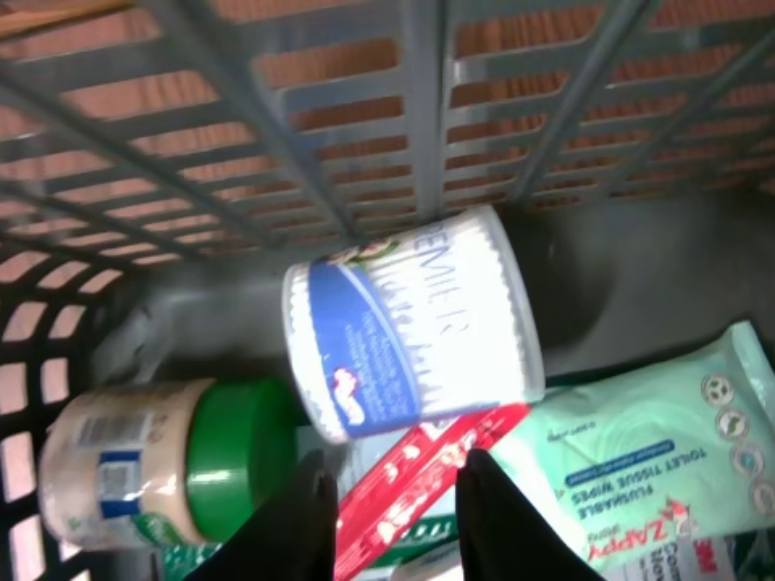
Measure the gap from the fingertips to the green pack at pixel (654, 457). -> Roughly 170 mm.
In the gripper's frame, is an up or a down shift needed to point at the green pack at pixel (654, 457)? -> Down.
